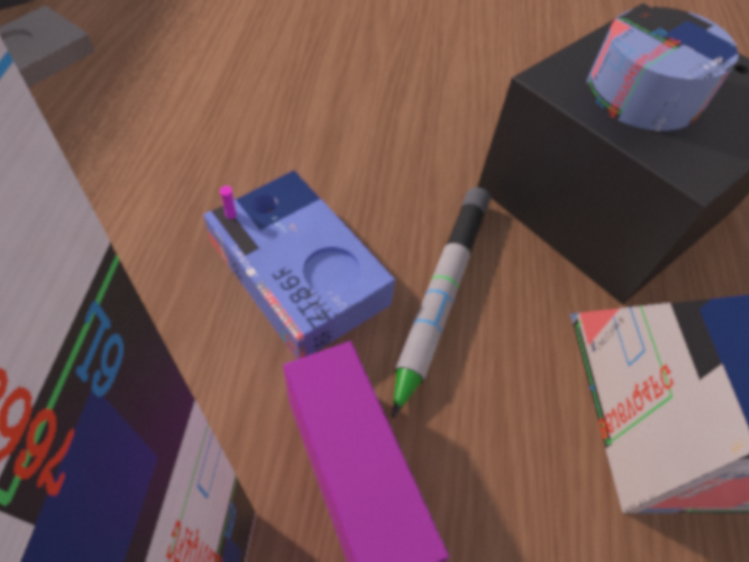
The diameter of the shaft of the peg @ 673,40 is 4.8 cm.
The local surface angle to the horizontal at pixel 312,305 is 0 degrees.
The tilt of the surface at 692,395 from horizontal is 90 degrees.
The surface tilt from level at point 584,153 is 90 degrees.
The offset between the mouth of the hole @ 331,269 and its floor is 0.3 cm.
